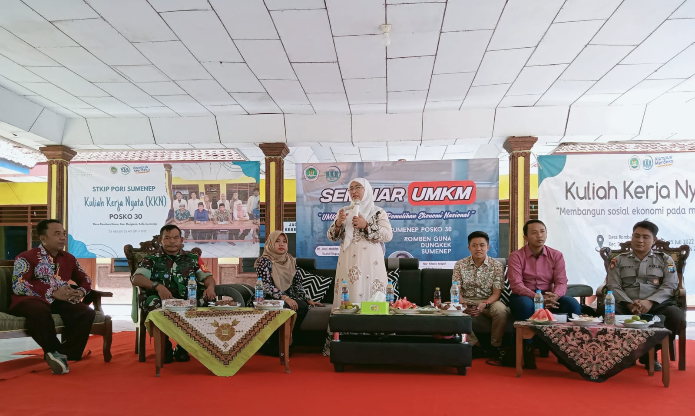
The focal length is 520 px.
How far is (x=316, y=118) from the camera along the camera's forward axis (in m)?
6.34

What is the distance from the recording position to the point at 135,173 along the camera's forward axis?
6.79m

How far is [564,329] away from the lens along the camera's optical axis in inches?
131

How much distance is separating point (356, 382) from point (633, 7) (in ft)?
10.3

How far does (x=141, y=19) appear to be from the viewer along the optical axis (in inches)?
150

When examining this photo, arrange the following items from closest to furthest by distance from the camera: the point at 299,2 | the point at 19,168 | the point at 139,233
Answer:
the point at 299,2 < the point at 139,233 < the point at 19,168

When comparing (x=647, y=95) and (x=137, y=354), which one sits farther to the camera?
(x=647, y=95)

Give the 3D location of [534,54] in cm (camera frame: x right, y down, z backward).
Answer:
(159, -131, -445)

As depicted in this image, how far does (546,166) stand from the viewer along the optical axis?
20.6ft

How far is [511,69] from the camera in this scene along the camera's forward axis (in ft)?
15.8

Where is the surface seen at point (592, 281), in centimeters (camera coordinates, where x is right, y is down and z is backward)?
(289, 87, -617)

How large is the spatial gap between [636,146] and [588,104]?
1561 mm

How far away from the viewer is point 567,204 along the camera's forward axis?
623 cm

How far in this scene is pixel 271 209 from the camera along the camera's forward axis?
6.45 metres

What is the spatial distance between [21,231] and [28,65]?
6.32 meters

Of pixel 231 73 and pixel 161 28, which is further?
pixel 231 73

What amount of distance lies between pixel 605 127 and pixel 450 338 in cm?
368

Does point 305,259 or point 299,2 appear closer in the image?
point 299,2

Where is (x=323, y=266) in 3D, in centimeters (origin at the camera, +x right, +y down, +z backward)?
(-29, 71, -638)

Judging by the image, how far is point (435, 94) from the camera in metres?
5.57

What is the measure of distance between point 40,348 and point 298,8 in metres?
3.85

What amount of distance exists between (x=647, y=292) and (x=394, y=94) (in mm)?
3022

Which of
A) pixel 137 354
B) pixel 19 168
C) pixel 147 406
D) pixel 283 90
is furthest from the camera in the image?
pixel 19 168
